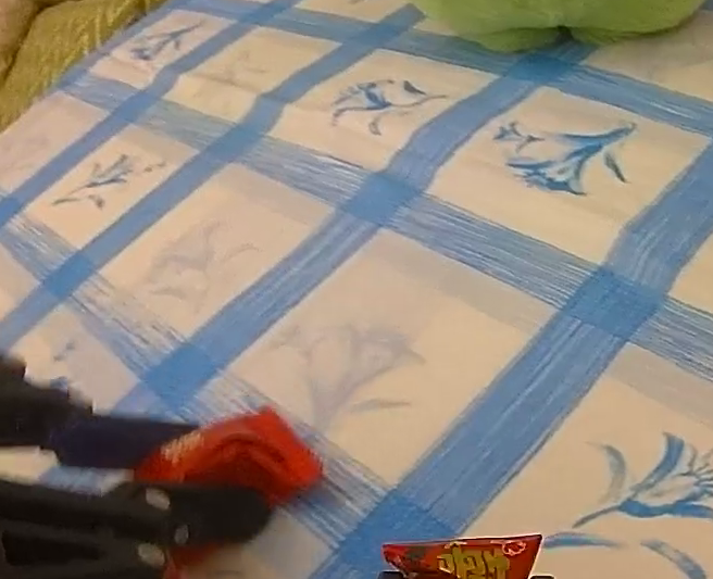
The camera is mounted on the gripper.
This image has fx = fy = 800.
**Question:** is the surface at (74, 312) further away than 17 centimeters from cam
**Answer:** yes

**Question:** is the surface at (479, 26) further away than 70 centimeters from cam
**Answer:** no

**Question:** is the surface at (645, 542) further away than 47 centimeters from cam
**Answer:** no

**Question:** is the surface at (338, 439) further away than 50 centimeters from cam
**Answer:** no

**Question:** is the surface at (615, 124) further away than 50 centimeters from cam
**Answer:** no

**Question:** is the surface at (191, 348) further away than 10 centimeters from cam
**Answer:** yes

